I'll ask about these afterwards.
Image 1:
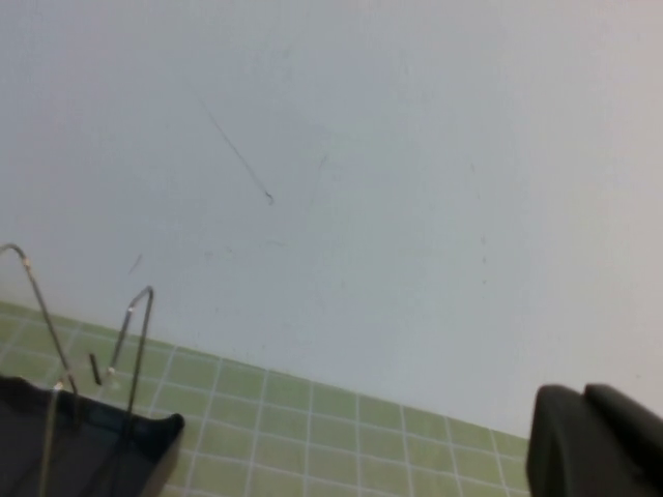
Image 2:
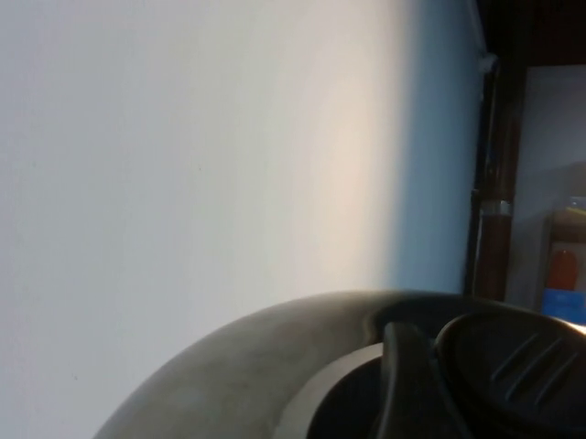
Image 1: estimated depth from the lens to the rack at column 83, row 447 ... 19.8 inches.
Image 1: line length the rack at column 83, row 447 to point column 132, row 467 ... 1.7 inches.
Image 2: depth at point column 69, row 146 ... 8.6 inches.
